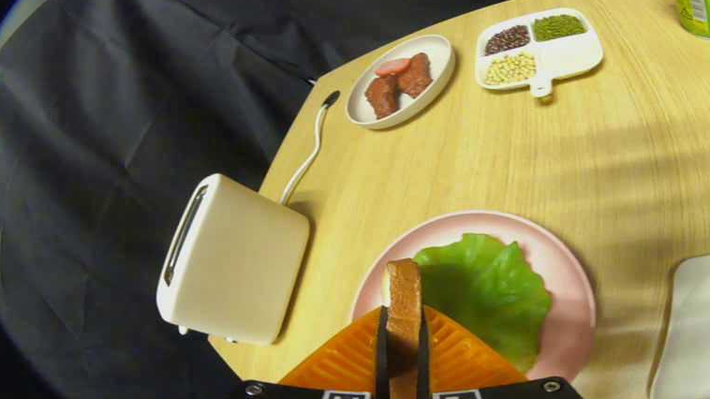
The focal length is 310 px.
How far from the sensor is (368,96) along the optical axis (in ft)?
1.61

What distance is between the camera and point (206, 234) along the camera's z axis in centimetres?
31.9

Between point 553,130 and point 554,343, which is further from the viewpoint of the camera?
point 553,130

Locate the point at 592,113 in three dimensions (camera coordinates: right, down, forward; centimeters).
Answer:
(21.8, -9.2, 21.3)

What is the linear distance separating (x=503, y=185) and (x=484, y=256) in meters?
0.09

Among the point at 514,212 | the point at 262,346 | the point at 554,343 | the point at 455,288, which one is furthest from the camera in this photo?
the point at 262,346

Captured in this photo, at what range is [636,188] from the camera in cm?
16.1

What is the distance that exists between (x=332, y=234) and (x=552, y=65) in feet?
1.19

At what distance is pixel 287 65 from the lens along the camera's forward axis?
38.65 inches

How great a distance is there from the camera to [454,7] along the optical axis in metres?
0.53

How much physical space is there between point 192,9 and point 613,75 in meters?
1.24

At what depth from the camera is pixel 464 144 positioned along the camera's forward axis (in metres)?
0.32

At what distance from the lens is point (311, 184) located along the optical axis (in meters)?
0.51

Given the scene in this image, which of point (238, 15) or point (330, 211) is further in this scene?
point (238, 15)

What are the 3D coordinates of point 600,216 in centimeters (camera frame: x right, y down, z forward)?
(18.4, 1.8, 17.8)

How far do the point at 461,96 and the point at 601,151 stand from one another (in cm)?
20.8

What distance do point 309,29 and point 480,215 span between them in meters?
0.93

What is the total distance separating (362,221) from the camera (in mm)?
377

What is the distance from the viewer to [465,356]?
0.304ft

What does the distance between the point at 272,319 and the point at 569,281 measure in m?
0.34

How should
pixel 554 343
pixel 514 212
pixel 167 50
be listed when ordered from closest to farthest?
1. pixel 554 343
2. pixel 514 212
3. pixel 167 50

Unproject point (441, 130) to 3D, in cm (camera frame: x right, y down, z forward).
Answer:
(10.4, -9.6, 35.4)

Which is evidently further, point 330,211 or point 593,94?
point 330,211
